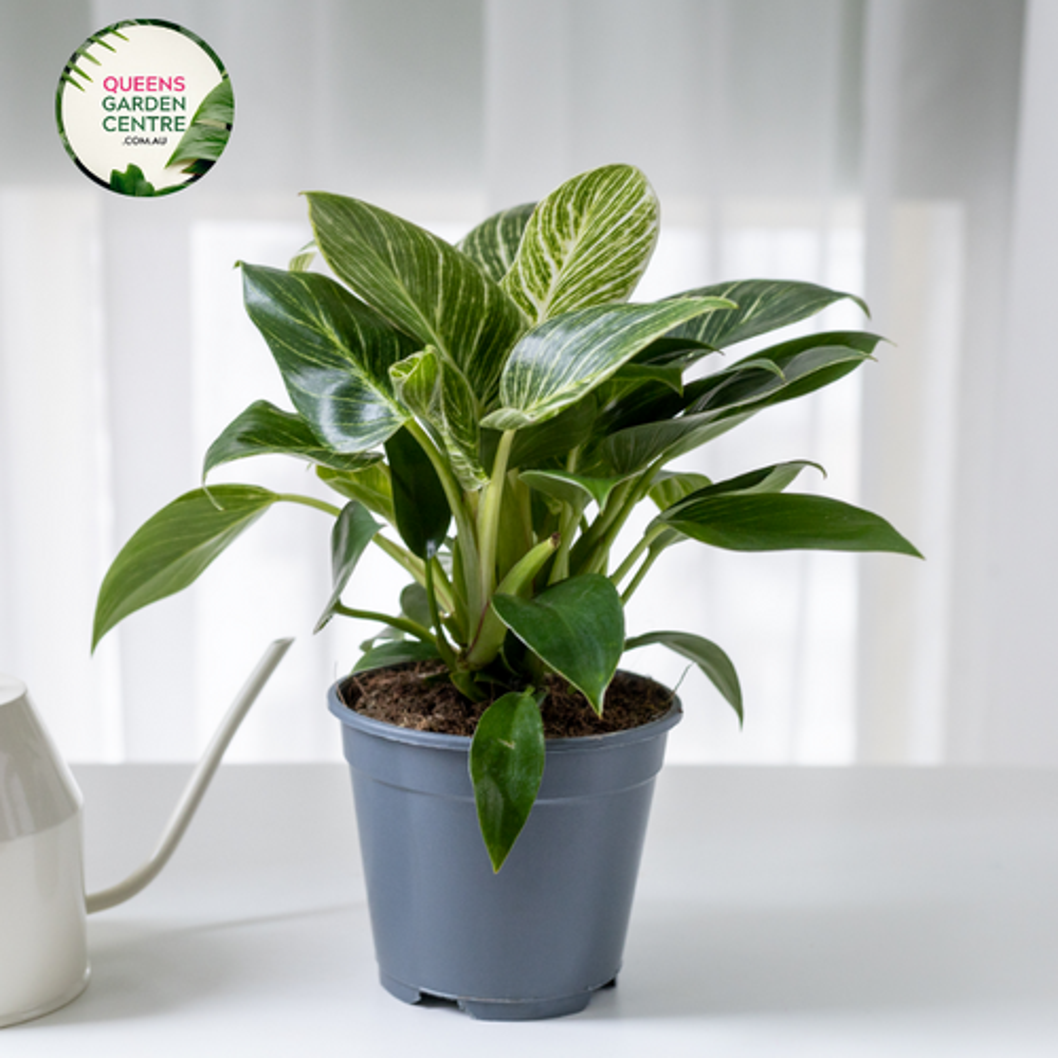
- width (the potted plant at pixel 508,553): 32 centimetres
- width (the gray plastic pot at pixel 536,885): 11 centimetres
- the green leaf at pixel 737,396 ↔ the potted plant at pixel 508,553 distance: 11 centimetres
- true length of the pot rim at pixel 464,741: 14 centimetres
